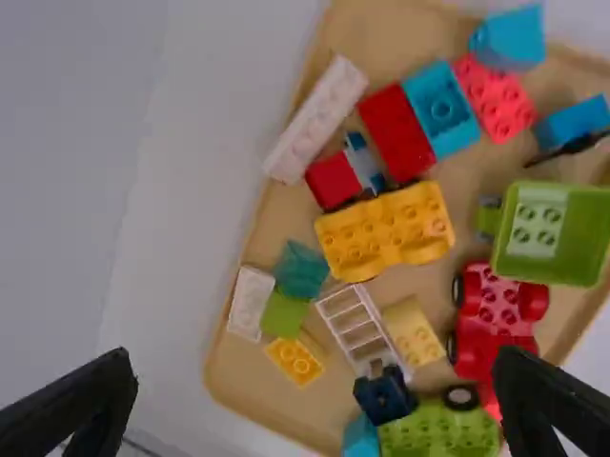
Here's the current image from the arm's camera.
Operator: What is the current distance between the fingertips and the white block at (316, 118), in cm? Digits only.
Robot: 21.4
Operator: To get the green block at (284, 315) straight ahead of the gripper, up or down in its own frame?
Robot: down
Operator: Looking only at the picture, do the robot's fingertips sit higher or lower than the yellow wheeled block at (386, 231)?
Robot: Lower
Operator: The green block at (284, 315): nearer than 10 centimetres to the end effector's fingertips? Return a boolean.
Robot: False
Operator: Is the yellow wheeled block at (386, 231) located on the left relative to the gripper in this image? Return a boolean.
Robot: False
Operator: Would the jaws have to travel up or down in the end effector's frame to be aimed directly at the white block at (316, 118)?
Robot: up
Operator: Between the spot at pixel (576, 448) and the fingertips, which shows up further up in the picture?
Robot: The fingertips
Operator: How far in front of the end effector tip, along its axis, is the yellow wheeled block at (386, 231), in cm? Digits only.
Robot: 17.7
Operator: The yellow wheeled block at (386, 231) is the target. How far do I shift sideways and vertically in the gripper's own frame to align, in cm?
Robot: right 5.4, down 4.8
